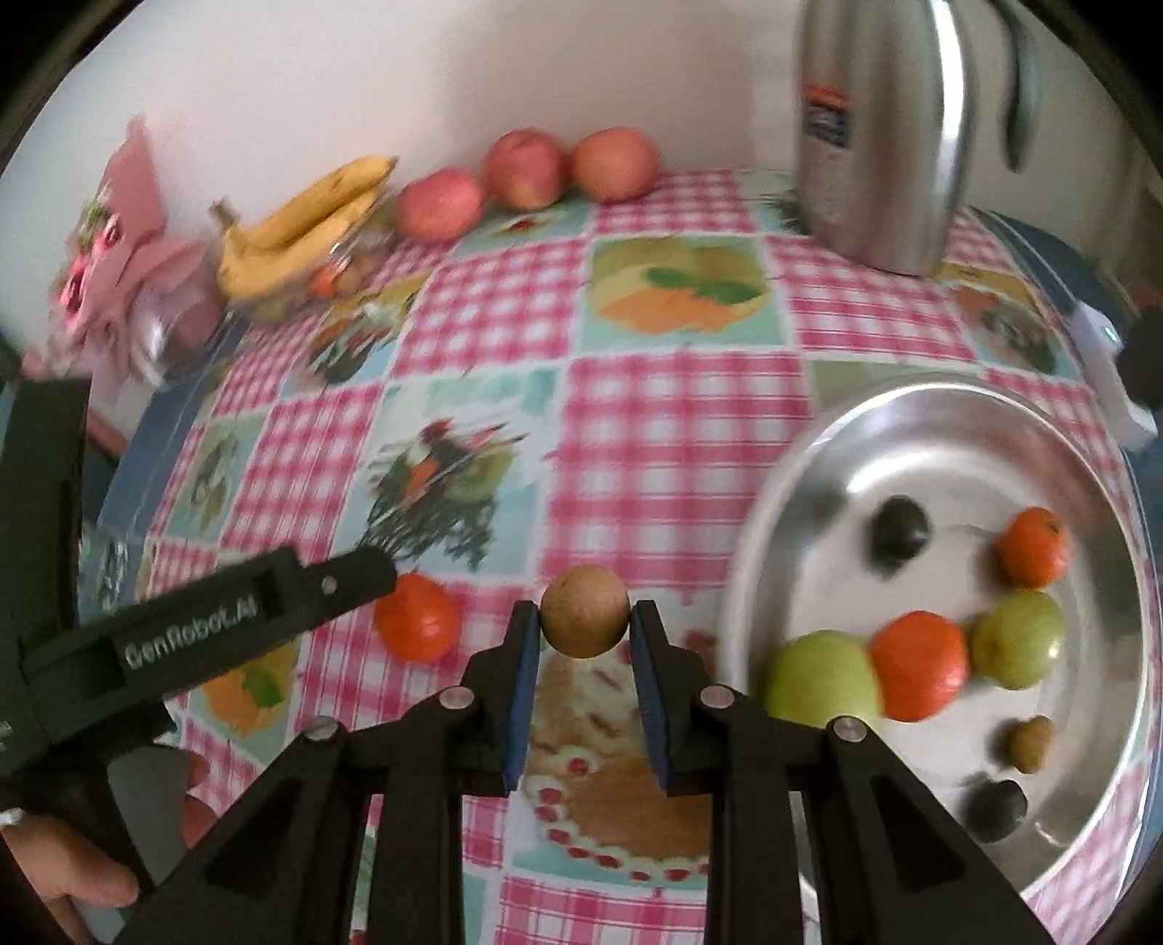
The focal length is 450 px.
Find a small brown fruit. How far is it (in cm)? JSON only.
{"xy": [587, 602], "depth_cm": 11.8}
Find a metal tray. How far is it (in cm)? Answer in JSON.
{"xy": [813, 509], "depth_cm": 15.5}
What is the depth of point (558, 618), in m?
0.12
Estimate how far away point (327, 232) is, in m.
0.29
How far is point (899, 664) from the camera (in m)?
0.11
